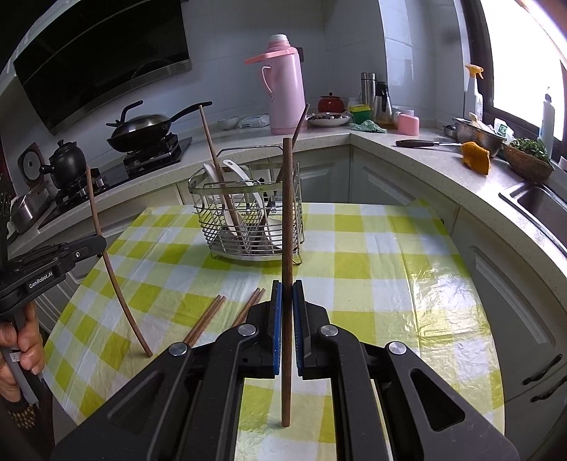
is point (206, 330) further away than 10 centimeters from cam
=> Yes.
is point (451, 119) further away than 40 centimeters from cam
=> Yes.
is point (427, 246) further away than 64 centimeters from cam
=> No.
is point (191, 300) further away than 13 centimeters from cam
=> Yes.
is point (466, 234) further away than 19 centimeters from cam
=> Yes.
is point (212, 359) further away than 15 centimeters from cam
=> No.
